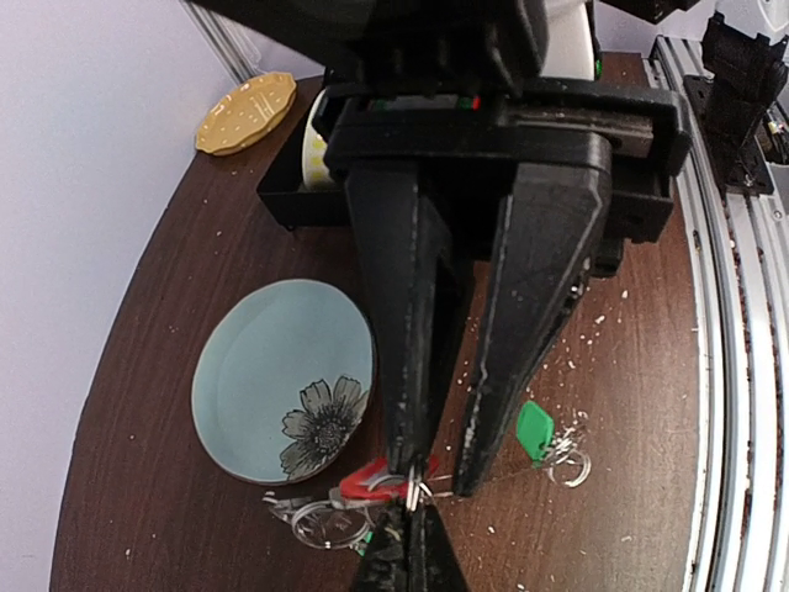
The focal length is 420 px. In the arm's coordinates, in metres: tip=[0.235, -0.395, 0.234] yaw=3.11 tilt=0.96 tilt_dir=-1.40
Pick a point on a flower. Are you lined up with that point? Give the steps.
Flower: pixel (322, 428)
Going straight down, the gripper lands at: (497, 514)
Gap right in the picture ≈ -0.139 m
Gap up in the picture ≈ 0.073 m
Picture right, in the arm's axes = (cos(yaw), sin(yaw)) = (cos(3.11), sin(3.11)) = (-1.000, 0.032)
Picture up, in the arm's axes = (-sin(yaw), cos(yaw)) = (-0.032, -1.000)
Move = gap right × picture right + gap up × picture up = -0.139 × (-1.000, 0.032) + 0.073 × (-0.032, -1.000) = (0.137, -0.077) m
New position = tip + move = (0.235, -0.395) + (0.137, -0.077) = (0.372, -0.472) m
Length of the move = √(0.137² + (-0.077)²) = 0.157 m
Lined up (within 0.02 m)? 0.157 ≥ 0.02, so no
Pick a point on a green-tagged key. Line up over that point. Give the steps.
Green-tagged key: pixel (535, 424)
Going straight down, the gripper lands at: (497, 514)
Gap right in the picture ≈ 0.033 m
Gap up in the picture ≈ 0.066 m
Picture right, in the arm's axes = (cos(yaw), sin(yaw)) = (cos(3.11), sin(3.11)) = (-1.000, 0.032)
Picture up, in the arm's axes = (-sin(yaw), cos(yaw)) = (-0.032, -1.000)
Move = gap right × picture right + gap up × picture up = 0.033 × (-1.000, 0.032) + 0.066 × (-0.032, -1.000) = (-0.035, -0.065) m
New position = tip + move = (0.235, -0.395) + (-0.035, -0.065) = (0.200, -0.460) m
Length of the move = √((-0.035)² + (-0.065)²) = 0.074 m
Lined up to begin with (within 0.02 m)? 0.074 ≥ 0.02, so no
